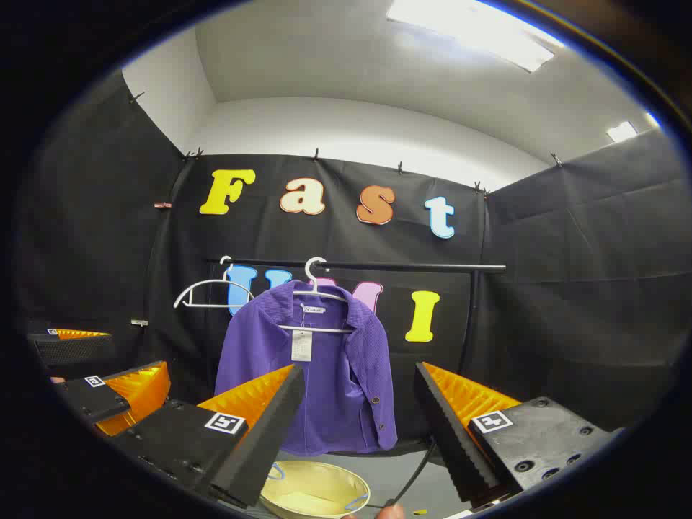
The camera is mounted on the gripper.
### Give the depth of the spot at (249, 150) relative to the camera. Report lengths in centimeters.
119.8cm

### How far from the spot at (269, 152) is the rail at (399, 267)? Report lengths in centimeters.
121.6cm

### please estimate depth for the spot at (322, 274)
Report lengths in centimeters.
106.9cm

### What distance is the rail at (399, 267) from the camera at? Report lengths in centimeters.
46.3cm

